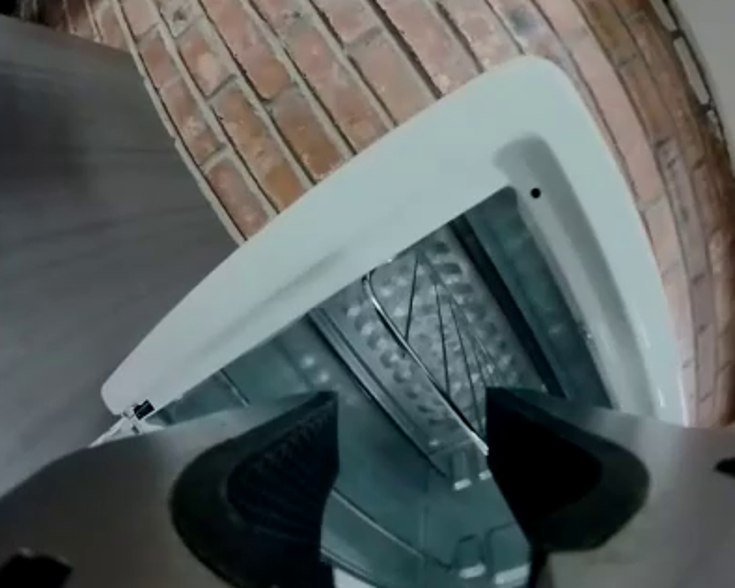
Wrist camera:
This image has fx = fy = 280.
State how much farther from the camera the point at <616, 40> is than the point at <312, 210>.
=> around 11.2 cm
Can you tell how far the point at <221, 322> is from the camera?
=> around 9.2 cm
Is it the point at <284, 168> or the point at <603, 202> that's closer to the camera?
=> the point at <603, 202>
